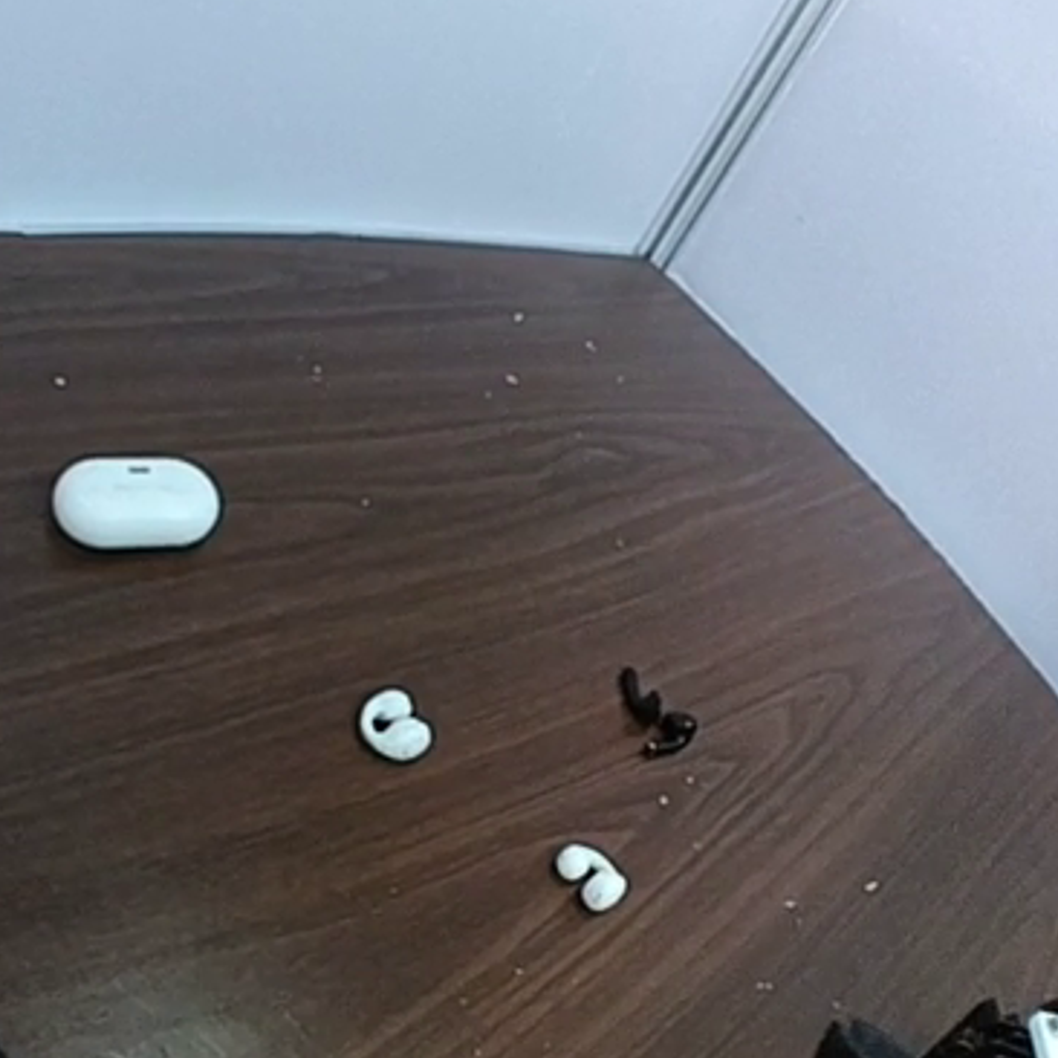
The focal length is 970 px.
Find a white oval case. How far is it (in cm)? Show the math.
Position in the image: (137, 501)
Opposite edges: (50, 504), (221, 504)
Apparent size = 221 - 50 = 171 px
Physical size ≈ 6.8 cm
Distance = focal length × physical size / apparent size = 970 × 6.8 / 171 = 38.6 cm
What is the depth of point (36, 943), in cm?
26.1
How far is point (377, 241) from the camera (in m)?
0.651
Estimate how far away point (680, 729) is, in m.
0.424
